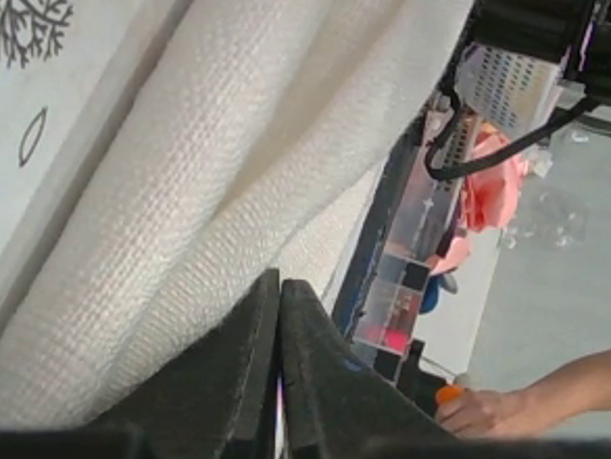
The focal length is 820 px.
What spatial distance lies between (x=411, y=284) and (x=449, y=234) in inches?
9.61

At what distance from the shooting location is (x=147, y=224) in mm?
89

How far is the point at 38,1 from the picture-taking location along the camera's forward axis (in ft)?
0.227

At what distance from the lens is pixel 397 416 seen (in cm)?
8.4

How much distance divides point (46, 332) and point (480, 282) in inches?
101.71

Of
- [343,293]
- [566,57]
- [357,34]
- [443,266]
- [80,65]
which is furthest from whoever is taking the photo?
[443,266]

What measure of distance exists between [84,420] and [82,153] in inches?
1.17

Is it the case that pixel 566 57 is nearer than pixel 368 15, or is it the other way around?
pixel 368 15

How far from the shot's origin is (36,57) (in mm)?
72

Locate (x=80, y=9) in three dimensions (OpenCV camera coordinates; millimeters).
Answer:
(-21, -21, 76)

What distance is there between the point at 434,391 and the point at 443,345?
140.7 centimetres

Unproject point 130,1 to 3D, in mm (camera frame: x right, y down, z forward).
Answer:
(-19, -24, 85)

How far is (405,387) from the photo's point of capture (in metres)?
1.124

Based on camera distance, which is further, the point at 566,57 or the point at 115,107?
the point at 566,57

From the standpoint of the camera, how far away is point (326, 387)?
92 mm

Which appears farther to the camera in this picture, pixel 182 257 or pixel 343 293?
pixel 343 293

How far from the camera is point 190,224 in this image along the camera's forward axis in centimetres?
9.6

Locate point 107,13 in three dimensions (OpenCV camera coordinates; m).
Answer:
(-0.020, -0.022, 0.081)

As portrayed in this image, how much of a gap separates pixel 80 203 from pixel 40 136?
1.3 cm

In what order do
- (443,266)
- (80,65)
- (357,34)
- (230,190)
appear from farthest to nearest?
(443,266) > (357,34) > (230,190) > (80,65)

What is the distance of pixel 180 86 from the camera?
94 millimetres

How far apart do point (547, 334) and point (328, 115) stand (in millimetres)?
2619

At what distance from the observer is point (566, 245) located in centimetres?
266.4
